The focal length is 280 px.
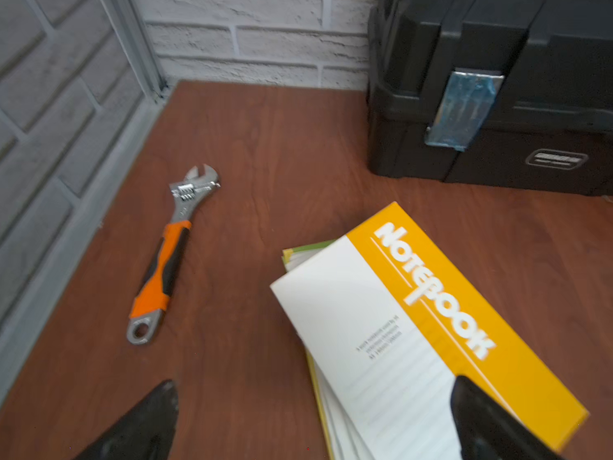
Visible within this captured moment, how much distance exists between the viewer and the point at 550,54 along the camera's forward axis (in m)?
0.22

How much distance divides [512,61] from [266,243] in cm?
28.3

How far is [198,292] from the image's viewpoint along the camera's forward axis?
0.954 ft

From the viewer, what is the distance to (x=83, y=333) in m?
0.28

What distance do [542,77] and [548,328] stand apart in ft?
0.72

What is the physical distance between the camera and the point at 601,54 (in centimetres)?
22.2

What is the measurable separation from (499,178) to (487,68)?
0.484 ft

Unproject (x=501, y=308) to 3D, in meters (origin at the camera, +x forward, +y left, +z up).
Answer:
(0.270, -0.198, -0.074)

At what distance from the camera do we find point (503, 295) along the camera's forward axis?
0.28 meters

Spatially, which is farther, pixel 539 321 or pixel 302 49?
pixel 302 49

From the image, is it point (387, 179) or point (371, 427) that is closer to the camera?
point (371, 427)

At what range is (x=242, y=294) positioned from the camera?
11.30 inches

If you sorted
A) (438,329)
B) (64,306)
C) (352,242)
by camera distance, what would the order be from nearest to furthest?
(438,329)
(352,242)
(64,306)

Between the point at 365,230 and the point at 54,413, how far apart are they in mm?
303

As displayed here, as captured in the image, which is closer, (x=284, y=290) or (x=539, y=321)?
(x=284, y=290)

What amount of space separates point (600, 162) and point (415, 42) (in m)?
0.26

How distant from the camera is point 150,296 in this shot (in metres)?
0.27

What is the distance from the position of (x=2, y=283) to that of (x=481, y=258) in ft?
1.58

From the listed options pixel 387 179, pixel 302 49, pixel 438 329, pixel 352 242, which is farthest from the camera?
pixel 302 49

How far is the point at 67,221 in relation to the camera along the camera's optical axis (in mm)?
330

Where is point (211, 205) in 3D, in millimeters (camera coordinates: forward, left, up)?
(351, 117, 28)

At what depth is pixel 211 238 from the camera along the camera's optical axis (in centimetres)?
32.3

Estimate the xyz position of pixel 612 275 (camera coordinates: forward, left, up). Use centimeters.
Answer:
(29.0, -33.8, -4.6)
